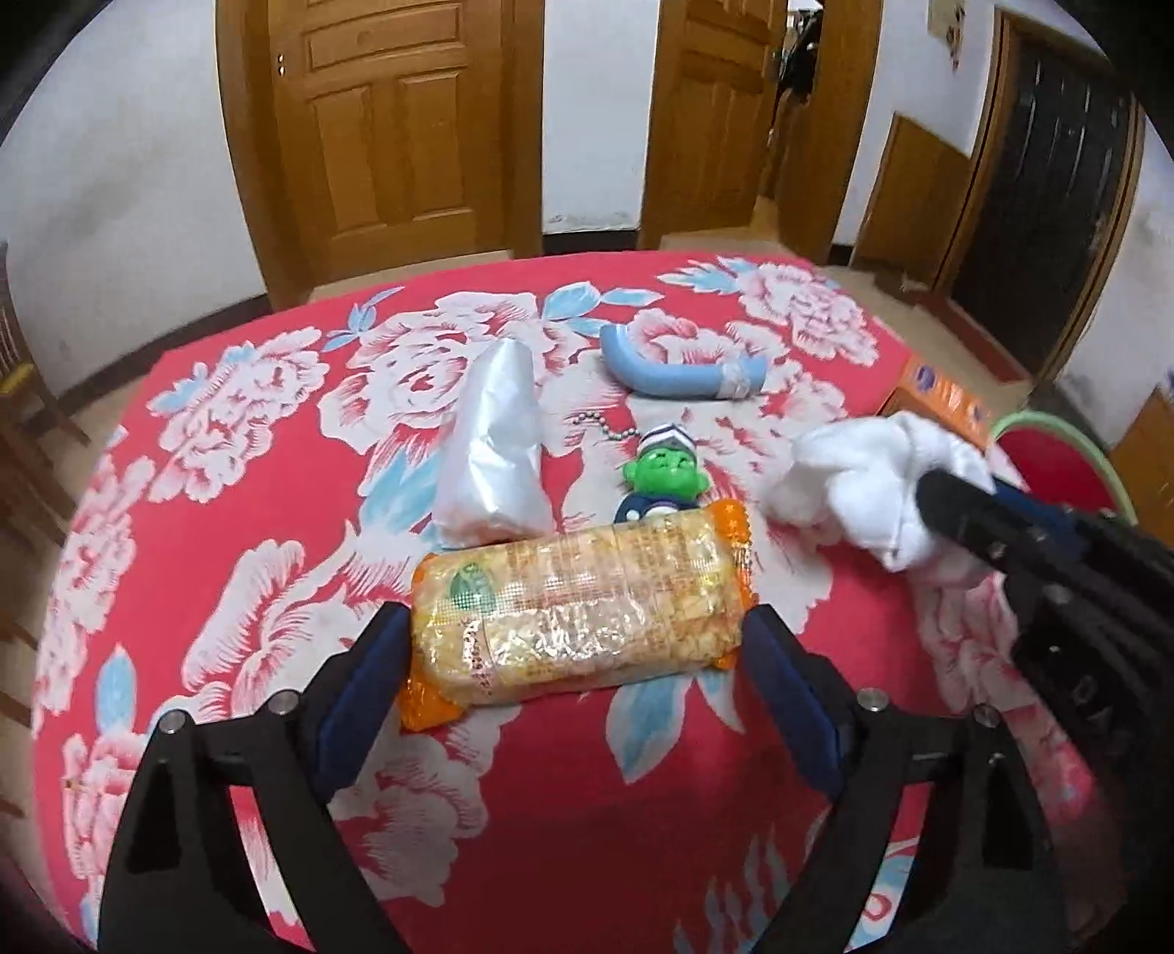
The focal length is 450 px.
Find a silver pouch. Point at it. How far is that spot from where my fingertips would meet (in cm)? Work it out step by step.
Where the fingertips would meet: at (580, 602), depth ≈ 13.1 cm
Silver pouch: at (496, 448), depth ≈ 12.8 cm
Forward = object depth - fingertip depth = 12.8 - 13.1 = -0.3 cm
Right of the fingertips ≈ -2.4 cm
Down from the fingertips ≈ -4.5 cm
Distance = √(forward² + right² + down²) = √((-0.3)² + (-2.4)² + (-4.5)²) = 5.1 cm
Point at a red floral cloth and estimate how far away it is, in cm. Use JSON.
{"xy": [221, 514], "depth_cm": 14.2}
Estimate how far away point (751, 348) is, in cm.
22.1
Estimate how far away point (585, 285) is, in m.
0.26
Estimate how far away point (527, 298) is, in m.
0.24
